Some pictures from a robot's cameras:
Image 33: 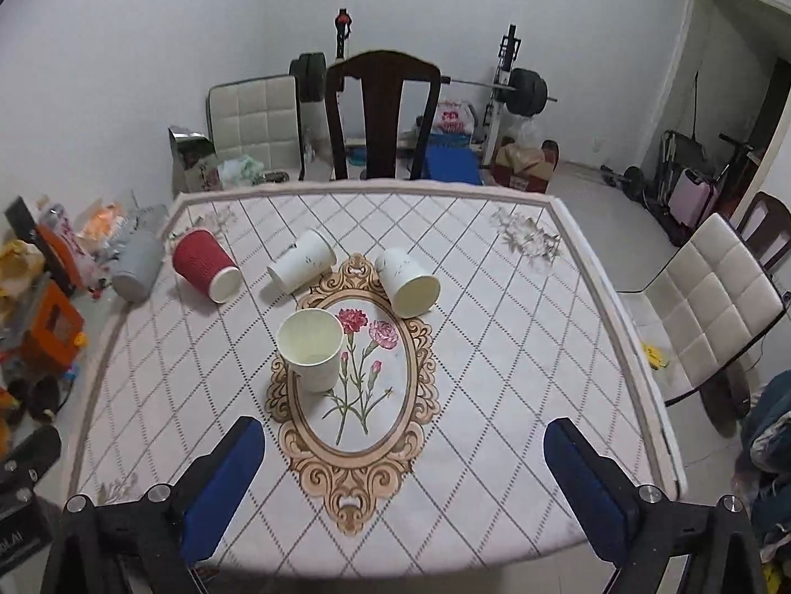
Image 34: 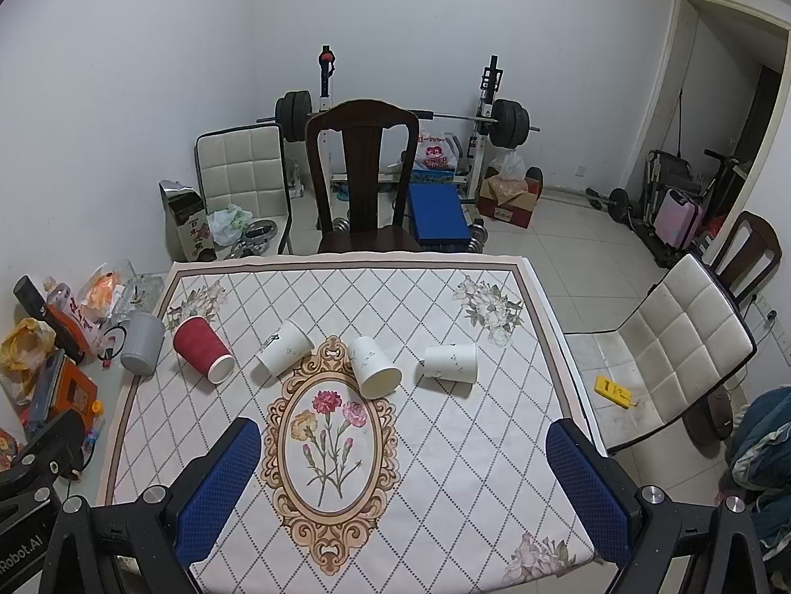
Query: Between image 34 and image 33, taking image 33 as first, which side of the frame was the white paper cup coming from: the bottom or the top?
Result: the top
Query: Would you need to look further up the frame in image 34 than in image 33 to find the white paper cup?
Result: no
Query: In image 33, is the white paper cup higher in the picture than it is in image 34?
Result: yes
